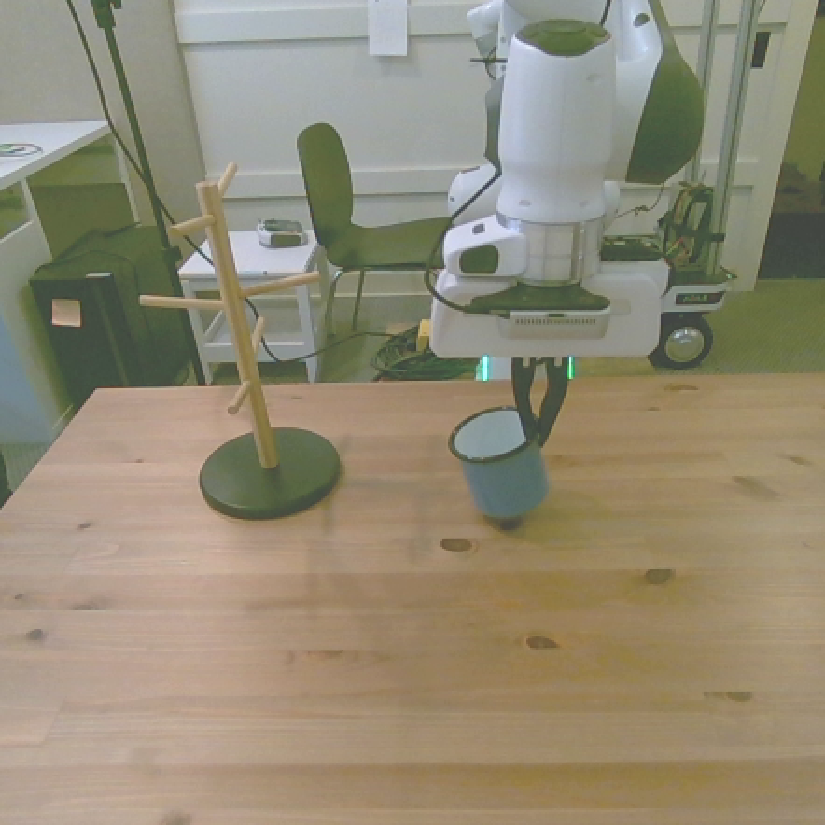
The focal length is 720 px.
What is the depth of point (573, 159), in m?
0.52
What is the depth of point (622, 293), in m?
0.60
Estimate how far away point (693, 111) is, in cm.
57.8
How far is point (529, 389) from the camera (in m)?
0.66
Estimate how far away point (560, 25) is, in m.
0.52
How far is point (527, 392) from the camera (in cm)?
66.2
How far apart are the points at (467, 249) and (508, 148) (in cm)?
8.1
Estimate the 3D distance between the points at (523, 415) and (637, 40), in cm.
34.4
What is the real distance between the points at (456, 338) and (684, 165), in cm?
23.9
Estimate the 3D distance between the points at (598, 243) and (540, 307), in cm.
7.1
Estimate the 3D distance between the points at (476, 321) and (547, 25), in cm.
22.7
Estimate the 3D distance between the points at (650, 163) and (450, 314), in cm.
20.6
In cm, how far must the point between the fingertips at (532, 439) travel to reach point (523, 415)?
3.8
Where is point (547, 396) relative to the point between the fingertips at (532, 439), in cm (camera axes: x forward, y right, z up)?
-3.9, 0.8, 4.0
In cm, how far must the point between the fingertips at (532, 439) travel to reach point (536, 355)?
10.0
